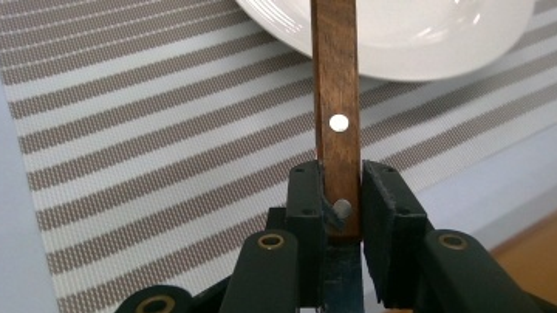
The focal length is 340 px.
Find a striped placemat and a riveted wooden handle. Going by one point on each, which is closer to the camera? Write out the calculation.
Striped placemat: pixel (160, 95), depth: about 19.5 cm
Riveted wooden handle: pixel (345, 177), depth: about 9.5 cm
Depths: 9.5 < 19.5
Closer to the camera: riveted wooden handle
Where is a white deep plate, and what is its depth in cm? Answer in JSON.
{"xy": [427, 39], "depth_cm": 21.5}
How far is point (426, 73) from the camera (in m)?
0.183
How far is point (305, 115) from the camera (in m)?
0.201
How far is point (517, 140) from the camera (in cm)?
21.5
